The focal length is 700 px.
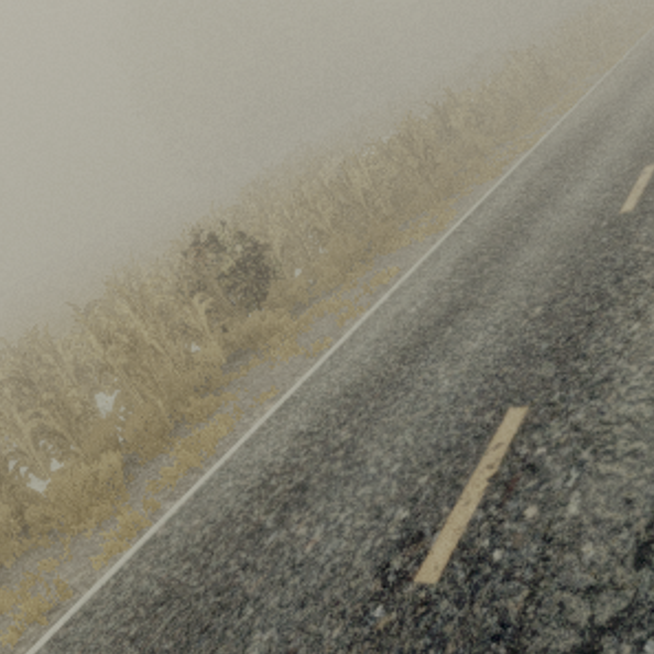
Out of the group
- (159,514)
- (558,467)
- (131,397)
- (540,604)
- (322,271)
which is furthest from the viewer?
(322,271)

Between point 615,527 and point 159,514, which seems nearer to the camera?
point 615,527

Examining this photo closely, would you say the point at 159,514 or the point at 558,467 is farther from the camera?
the point at 159,514

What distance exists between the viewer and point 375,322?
9637 mm

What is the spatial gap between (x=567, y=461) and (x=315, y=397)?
3817mm

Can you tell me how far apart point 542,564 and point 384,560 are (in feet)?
3.77

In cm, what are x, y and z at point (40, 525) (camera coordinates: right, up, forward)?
(-333, -223, 910)

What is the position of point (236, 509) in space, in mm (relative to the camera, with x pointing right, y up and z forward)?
(-782, -1573, 6751)

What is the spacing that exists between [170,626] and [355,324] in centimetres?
519

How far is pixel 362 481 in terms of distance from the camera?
5988 millimetres

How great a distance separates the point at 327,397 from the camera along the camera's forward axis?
8.06 metres

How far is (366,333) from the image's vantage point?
9402mm

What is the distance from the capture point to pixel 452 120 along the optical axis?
19.1 meters

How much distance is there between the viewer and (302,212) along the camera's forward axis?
15.3 meters

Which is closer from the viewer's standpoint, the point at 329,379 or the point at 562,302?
the point at 562,302

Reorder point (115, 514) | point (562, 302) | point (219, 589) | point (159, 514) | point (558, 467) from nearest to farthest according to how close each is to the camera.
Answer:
point (558, 467)
point (219, 589)
point (562, 302)
point (159, 514)
point (115, 514)

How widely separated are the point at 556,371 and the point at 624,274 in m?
1.72

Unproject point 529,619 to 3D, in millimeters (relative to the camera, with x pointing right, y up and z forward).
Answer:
(1072, -1493, 3902)

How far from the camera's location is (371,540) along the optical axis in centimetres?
521

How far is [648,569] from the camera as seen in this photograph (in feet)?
12.4

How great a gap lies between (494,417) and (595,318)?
59.8 inches
